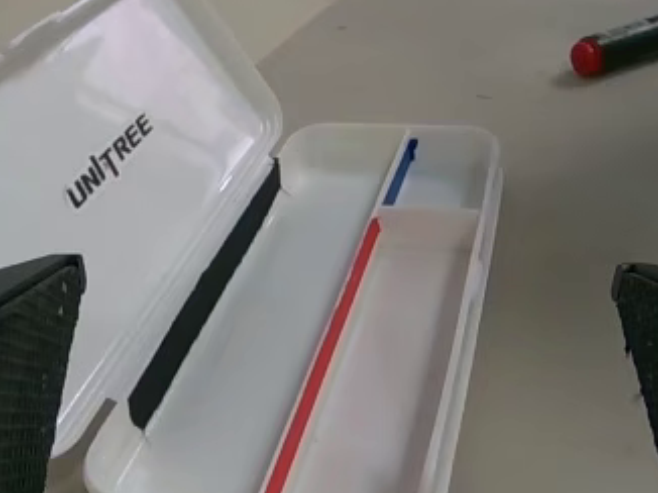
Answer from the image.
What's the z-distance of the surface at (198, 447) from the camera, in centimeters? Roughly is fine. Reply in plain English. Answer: The distance between the lens and the surface at (198, 447) is 22 cm.
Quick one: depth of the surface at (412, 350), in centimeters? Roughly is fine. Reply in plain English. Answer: The surface at (412, 350) appears at a camera distance of 24 cm.
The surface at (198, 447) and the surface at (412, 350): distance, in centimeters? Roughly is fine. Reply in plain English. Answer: The distance from the surface at (198, 447) to the surface at (412, 350) is 7 cm.
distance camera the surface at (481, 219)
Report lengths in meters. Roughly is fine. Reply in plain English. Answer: Along the camera's viewing axis, the surface at (481, 219) is 0.26 m out.
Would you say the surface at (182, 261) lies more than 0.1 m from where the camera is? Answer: Yes.
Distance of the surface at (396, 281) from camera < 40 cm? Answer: Yes.
